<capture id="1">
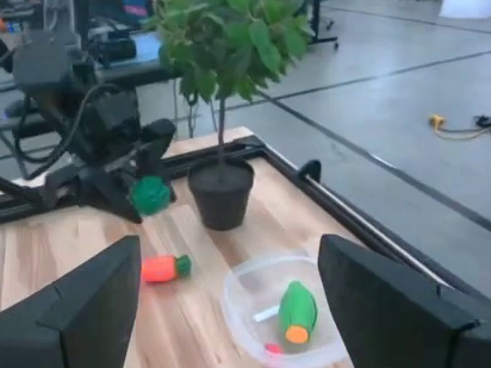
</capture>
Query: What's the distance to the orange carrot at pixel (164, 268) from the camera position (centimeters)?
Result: approx. 58.3 centimetres
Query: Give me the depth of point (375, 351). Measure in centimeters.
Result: approx. 8.3 centimetres
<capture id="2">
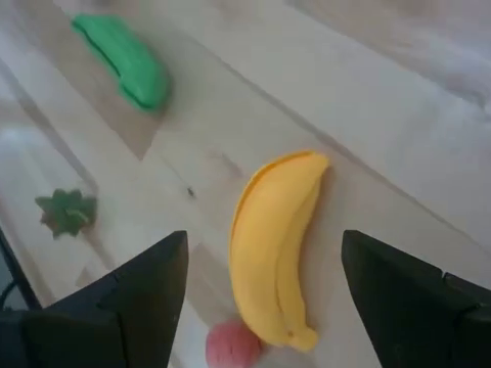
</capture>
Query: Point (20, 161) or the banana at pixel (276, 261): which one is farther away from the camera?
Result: point (20, 161)
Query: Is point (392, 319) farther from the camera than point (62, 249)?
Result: no
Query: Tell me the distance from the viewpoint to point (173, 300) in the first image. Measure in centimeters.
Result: approx. 56.9 centimetres
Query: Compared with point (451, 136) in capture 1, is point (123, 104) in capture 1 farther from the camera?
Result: no
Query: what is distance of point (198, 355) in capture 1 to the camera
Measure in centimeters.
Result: approx. 49.4 centimetres
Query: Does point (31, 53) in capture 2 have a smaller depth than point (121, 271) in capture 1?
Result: no
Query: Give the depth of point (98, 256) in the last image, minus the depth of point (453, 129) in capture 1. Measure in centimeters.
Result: -286.1 centimetres
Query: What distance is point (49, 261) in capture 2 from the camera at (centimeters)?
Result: approx. 29.6 centimetres
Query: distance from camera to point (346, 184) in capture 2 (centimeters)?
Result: approx. 16.3 centimetres
